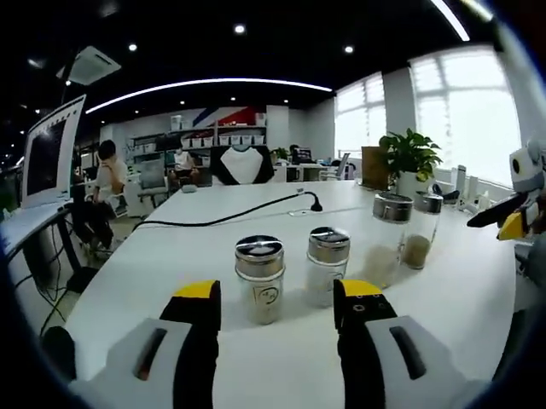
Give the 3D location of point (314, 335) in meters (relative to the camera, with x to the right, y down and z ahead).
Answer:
(0.036, 0.132, 0.140)

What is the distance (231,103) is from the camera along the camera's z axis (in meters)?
4.676

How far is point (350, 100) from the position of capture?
336.7 centimetres

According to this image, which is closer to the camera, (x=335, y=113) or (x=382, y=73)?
(x=382, y=73)

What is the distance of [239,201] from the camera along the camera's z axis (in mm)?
660

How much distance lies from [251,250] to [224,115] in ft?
18.042

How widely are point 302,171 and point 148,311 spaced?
160.15 inches

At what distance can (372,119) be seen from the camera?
2.858 metres

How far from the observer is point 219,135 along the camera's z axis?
4.639m

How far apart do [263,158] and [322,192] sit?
0.651 meters

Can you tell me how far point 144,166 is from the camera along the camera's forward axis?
254.2 cm

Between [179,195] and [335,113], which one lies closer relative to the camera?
[179,195]

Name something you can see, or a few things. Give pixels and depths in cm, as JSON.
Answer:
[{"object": "end bottle", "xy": [259, 279], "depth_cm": 14.1}]

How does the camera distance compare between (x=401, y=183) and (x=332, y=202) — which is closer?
(x=332, y=202)

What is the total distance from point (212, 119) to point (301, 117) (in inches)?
108.77

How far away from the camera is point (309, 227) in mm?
421

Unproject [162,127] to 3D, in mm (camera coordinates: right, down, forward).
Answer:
(-3472, -2245, 4194)

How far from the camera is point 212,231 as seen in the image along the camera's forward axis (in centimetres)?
38.7
